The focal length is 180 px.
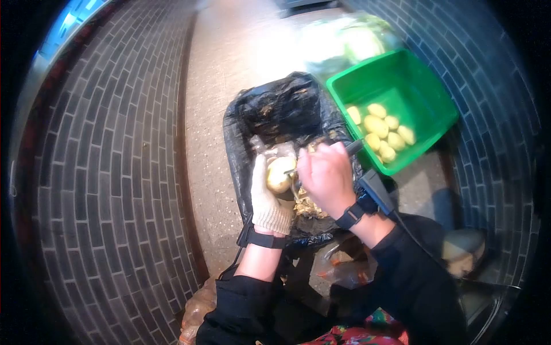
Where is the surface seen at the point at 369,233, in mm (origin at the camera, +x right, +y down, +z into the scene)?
(140, 89, 231)

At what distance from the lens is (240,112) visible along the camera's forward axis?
601mm

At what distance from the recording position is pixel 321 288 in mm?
720

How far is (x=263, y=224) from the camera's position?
0.922 feet

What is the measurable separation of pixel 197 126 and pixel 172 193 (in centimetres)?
46.6

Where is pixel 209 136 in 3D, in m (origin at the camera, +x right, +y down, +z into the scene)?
(-0.411, -0.235, 0.999)

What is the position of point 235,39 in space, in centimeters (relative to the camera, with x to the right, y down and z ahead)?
(-35.0, -111.0, 110.4)

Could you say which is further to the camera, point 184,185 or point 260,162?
point 184,185

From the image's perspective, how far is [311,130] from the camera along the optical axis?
0.76 metres

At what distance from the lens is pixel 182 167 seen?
95.2 centimetres

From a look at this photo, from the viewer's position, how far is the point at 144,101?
714 millimetres

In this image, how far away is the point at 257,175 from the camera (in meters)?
0.28

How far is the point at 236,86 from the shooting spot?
39.43 inches

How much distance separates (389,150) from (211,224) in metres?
0.96

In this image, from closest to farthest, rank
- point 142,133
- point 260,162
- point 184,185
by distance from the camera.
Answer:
point 260,162 → point 142,133 → point 184,185

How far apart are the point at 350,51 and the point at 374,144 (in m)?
0.43

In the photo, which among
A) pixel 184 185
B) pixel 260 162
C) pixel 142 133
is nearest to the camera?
pixel 260 162

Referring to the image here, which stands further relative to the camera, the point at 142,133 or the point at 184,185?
the point at 184,185

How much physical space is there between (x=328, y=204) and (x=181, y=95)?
4.252 feet

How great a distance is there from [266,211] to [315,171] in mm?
100

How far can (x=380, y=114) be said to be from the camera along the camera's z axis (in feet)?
2.20

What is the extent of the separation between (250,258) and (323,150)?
0.711 feet
